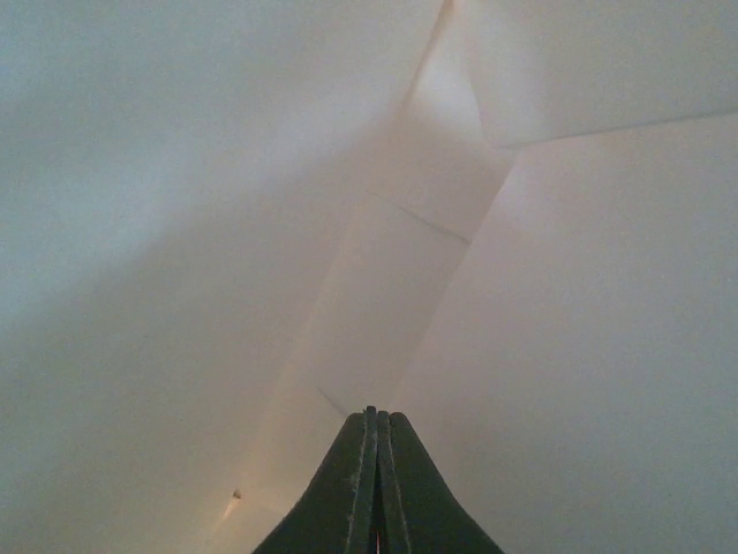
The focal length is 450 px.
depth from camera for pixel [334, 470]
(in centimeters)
6.9
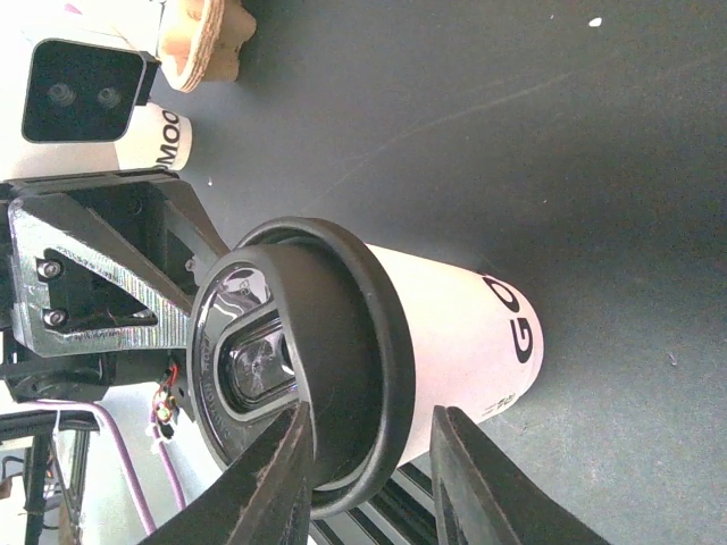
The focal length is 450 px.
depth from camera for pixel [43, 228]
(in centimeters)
15.9
